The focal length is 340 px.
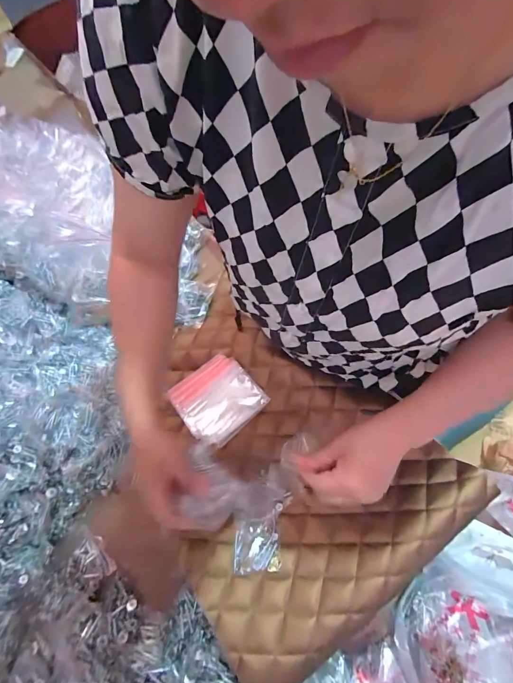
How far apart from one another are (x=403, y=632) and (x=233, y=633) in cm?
21.8

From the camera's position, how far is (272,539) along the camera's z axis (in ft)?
1.567

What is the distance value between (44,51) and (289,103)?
1.670 metres

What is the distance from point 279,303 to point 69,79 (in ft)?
5.183

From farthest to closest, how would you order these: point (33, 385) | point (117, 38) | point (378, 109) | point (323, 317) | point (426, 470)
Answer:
point (33, 385) > point (426, 470) > point (323, 317) > point (117, 38) > point (378, 109)

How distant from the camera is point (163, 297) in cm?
42.1

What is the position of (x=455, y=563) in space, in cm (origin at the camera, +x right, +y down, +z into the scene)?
(27.3, 30.3, 44.6)

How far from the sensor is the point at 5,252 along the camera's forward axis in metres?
0.627

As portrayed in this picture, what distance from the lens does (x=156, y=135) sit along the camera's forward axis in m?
0.250

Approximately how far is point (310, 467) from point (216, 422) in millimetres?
238

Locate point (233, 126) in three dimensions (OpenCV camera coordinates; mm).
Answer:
(-15, -140, 228)

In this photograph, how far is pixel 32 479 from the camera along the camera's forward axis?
52.6 cm

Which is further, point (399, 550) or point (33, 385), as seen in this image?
point (33, 385)

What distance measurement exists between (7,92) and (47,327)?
0.946m

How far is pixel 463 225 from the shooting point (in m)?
0.202

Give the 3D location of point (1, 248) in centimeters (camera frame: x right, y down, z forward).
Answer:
(-45.1, -16.4, 62.7)

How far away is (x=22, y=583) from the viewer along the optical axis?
47.4 centimetres

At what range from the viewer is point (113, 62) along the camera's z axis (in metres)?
0.223

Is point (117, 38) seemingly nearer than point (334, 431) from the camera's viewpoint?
Yes

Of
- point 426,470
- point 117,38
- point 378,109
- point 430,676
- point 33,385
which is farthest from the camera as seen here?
point 33,385

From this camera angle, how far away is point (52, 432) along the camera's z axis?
0.528 m

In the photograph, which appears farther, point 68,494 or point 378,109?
point 68,494

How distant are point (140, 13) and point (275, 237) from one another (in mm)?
148
